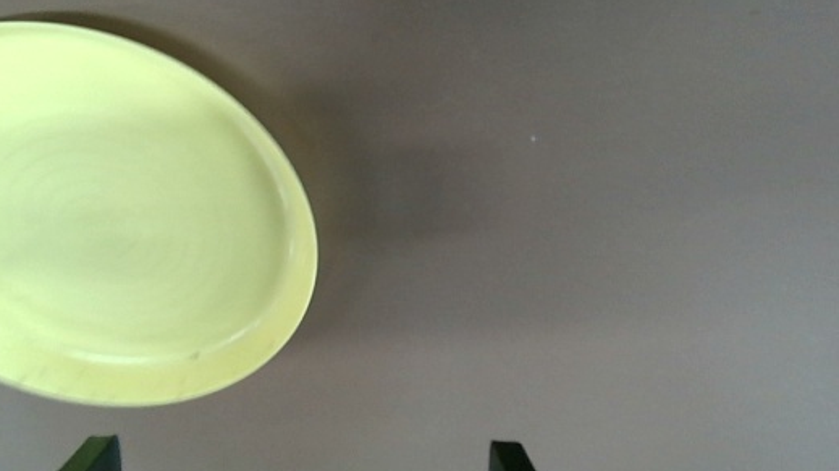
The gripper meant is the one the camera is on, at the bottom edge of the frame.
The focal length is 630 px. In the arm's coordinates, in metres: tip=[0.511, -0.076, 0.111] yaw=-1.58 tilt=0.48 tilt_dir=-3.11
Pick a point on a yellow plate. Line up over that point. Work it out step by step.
Yellow plate: pixel (59, 203)
Going straight down, the gripper lands at: (315, 228)
Error right in the picture ≈ -0.105 m
Error up in the picture ≈ 0.006 m
Picture right, in the arm's axes = (cos(yaw), sin(yaw)) = (cos(-1.58), sin(-1.58)) = (-0.009, -1.000)
Picture up, in the arm's axes = (-sin(yaw), cos(yaw)) = (1.000, -0.009)
Move = error right × picture right + error up × picture up = -0.105 × (-0.009, -1.000) + 0.006 × (1.000, -0.009) = (0.007, 0.105) m
Target = tip + move = (0.511, -0.076) + (0.007, 0.105) = (0.518, 0.029) m
Distance to move = √(0.007² + 0.105²) = 0.105 m
Lined up already (within 0.02 m)? 0.105 ≥ 0.02, so no
